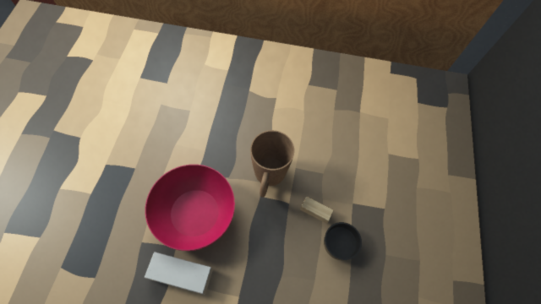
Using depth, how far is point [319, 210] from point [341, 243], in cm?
7
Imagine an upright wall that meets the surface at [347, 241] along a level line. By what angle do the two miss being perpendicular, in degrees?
0
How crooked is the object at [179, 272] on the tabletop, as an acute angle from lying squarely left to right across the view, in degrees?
14
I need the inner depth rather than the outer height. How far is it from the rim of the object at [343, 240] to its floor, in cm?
2
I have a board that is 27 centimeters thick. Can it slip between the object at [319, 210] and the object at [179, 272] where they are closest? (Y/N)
N.
